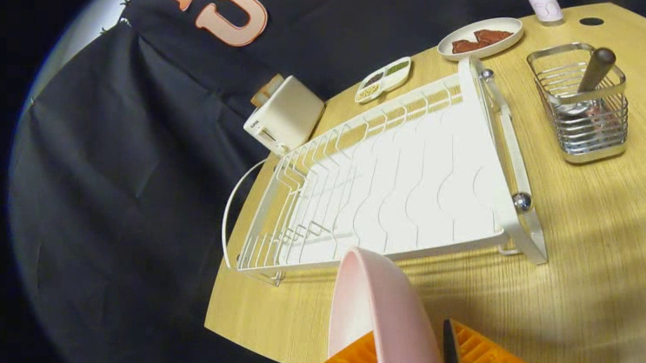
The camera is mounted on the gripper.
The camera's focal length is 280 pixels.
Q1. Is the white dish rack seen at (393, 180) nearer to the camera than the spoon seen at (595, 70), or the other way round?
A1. Looks like the spoon.

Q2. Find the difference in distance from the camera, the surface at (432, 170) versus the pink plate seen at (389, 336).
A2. The surface at (432, 170) is 238 mm farther back.

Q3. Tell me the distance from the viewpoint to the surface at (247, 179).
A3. The depth is 1131 mm.

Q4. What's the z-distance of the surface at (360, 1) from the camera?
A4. Roughly 619 mm.

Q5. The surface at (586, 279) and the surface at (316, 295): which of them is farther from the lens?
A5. The farther one is the surface at (316, 295).

